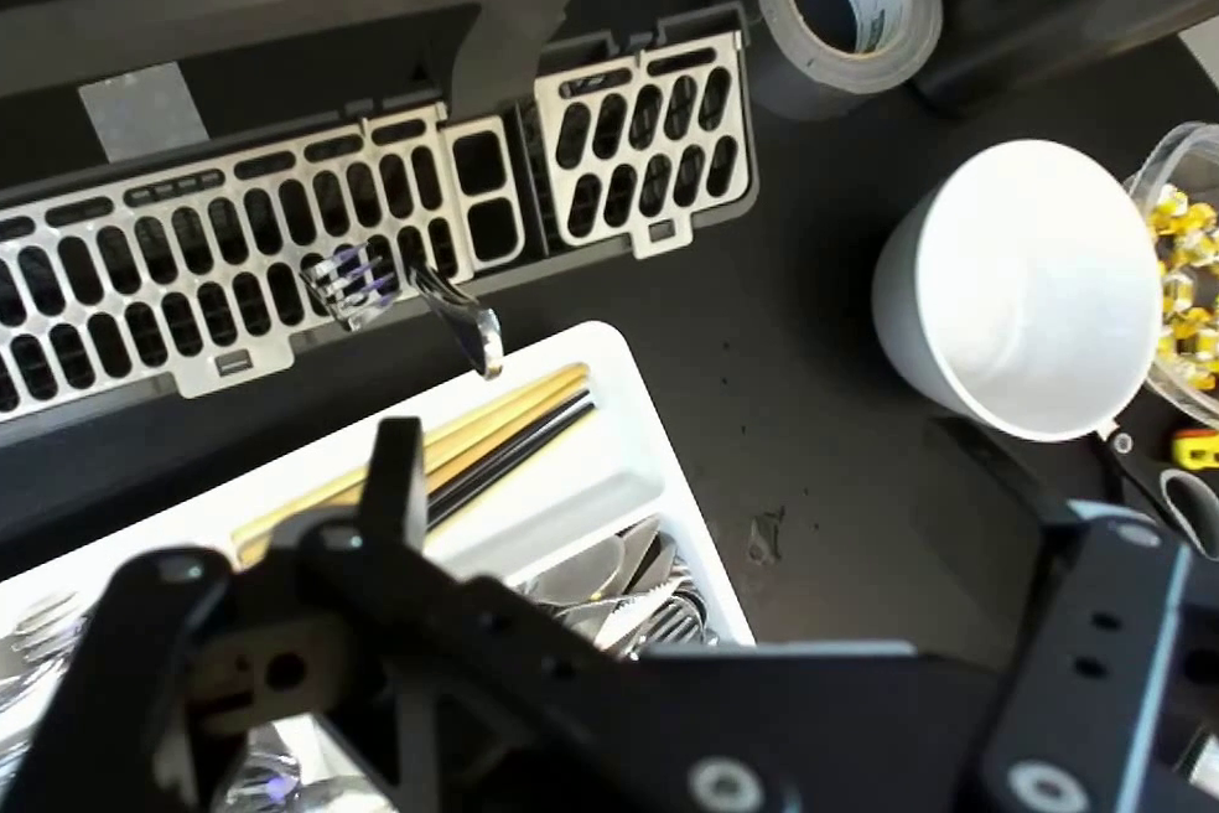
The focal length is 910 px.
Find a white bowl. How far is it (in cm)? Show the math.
Location: (1016, 296)
Edges: (902, 223), (1153, 349)
Size in pixels = sqrt((1153 - 902)^2 + (349 - 223)^2) = 281 px
Real size: about 16.1 cm
Distance from the camera = focal length * real size / size in pixels = 910 * 16.1 / 281 = 52.1 cm
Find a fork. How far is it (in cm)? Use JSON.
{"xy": [3, 656], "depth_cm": 40.9}
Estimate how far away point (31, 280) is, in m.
0.298
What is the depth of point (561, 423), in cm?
48.5
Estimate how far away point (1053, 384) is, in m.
0.526
